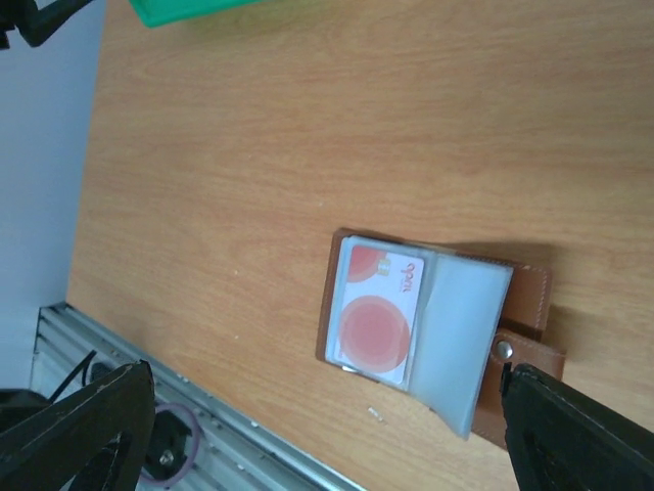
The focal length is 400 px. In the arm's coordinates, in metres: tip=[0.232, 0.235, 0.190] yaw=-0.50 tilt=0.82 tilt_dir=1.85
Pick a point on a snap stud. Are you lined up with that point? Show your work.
Snap stud: at (502, 349)
Where the gripper would land if it went straight down: (492, 328)
Error right in the image ≈ 0.002 m
Error up in the image ≈ -0.012 m
Image right, in the arm's axes = (cos(yaw), sin(yaw)) = (cos(-0.50), sin(-0.50)) = (0.878, -0.479)
Image up, in the arm's axes = (-sin(yaw), cos(yaw)) = (0.479, 0.878)
Move = error right · image right + error up · image up = 0.002 · (0.878, -0.479) + (-0.012) · (0.479, 0.878) = (-0.004, -0.011) m
Target = tip + move = (0.232, 0.235) + (-0.004, -0.011) = (0.228, 0.224) m
Distance to move = √((-0.004)² + (-0.011)²) = 0.012 m
Lined up (within 0.02 m)? 0.012 < 0.02, so yes
